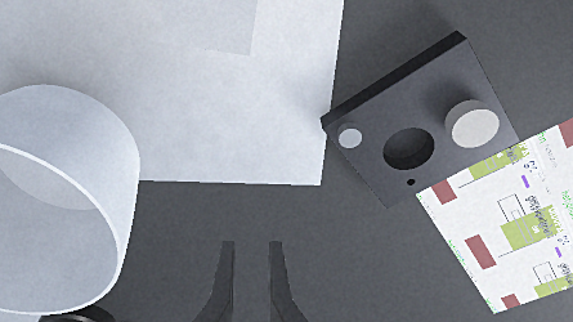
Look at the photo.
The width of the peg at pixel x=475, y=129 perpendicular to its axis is 3.1 cm.
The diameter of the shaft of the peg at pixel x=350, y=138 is 1.7 cm.
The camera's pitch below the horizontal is 55 deg.
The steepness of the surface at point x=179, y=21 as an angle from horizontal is 0 deg.
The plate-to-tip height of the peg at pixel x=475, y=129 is 1.4 cm.
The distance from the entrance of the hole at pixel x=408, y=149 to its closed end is 1.7 cm.
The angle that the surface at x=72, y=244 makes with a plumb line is 10 deg.
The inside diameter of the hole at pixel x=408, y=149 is 3.9 cm.
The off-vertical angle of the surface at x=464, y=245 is 90 deg.
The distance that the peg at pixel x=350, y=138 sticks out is 0.9 cm.
